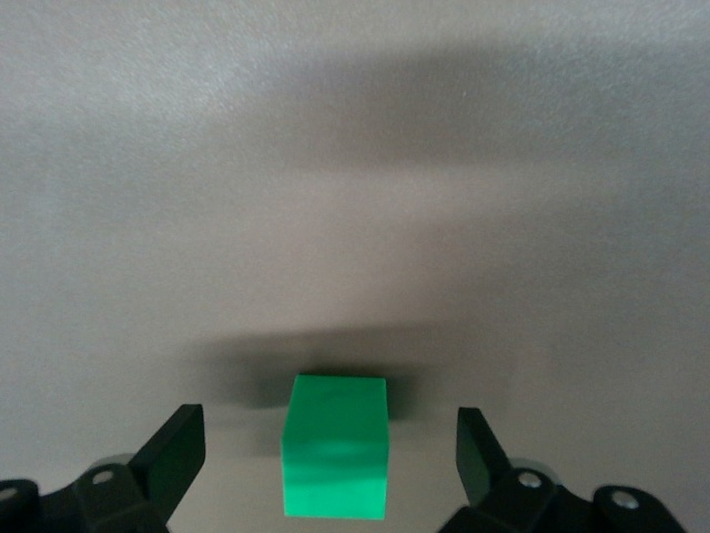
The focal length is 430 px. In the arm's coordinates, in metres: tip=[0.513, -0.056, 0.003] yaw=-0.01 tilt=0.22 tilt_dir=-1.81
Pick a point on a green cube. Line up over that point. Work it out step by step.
Green cube: at (336, 462)
Going straight down, the gripper lands at: (331, 434)
Error right in the image ≈ 0.006 m
Error up in the image ≈ 0.011 m (measured in the arm's xy plane; from this camera angle, the point appears below the landing spot)
Image right, in the arm's axes = (cos(yaw), sin(yaw)) = (cos(-0.01), sin(-0.01)) = (1.000, -0.010)
Image up, in the arm's axes = (-sin(yaw), cos(yaw)) = (0.010, 1.000)
Move = error right · image right + error up · image up = 0.006 · (1.000, -0.010) + 0.011 · (0.010, 1.000) = (0.006, 0.011) m
New position = tip + move = (0.513, -0.056) + (0.006, 0.011) = (0.519, -0.045) m
Distance to move = √(0.006² + 0.011²) = 0.013 m
Lined up to begin with (within 0.02 m)? 0.013 < 0.02, so yes
